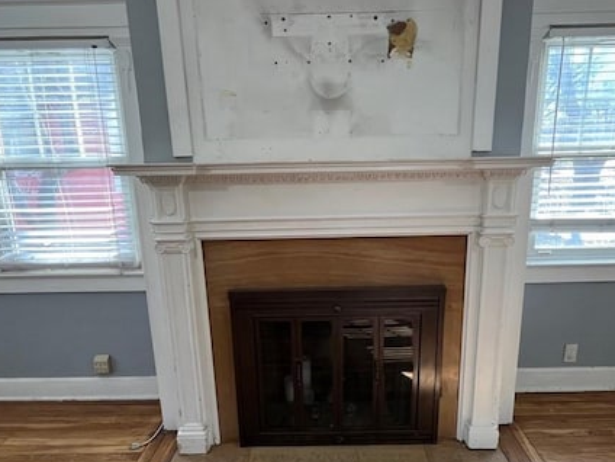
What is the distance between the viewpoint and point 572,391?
258 cm

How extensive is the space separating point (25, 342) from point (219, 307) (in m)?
1.39

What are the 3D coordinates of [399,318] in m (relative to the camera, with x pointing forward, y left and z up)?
(2.08, -0.43, -0.41)

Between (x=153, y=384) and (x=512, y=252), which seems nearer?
(x=512, y=252)

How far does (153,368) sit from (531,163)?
2.29 m

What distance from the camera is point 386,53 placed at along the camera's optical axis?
186cm

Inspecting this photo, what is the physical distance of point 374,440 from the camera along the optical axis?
217 centimetres

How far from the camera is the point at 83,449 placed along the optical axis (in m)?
2.29

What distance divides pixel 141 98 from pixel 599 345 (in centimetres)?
276

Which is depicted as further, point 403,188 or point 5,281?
point 5,281

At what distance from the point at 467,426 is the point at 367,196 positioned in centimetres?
123

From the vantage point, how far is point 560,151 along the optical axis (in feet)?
7.79

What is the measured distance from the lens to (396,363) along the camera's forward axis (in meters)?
2.13

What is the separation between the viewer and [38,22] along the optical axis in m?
2.32

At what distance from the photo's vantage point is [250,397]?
2171 millimetres

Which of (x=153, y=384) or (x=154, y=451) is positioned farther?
(x=153, y=384)

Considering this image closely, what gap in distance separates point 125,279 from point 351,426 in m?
1.47

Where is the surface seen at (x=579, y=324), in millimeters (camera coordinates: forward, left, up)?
(2533, -1579, -543)

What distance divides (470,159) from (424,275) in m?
0.56

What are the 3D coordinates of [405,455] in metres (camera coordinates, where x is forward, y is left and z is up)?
(2.09, -0.47, -1.07)

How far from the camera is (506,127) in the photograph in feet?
6.27
